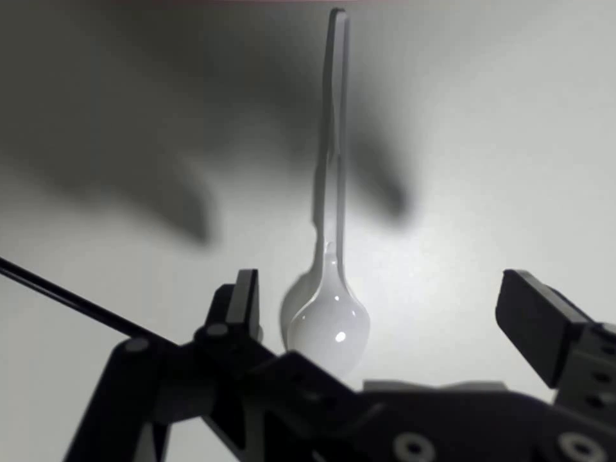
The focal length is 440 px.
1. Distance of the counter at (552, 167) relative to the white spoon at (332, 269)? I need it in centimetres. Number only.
11.1
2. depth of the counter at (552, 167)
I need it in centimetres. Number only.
20.6
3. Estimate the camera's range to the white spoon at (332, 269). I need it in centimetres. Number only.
20.3
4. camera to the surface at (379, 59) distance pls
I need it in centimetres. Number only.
17.9
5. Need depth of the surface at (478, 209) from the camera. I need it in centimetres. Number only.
20.6
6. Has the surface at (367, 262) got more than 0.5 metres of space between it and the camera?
No.
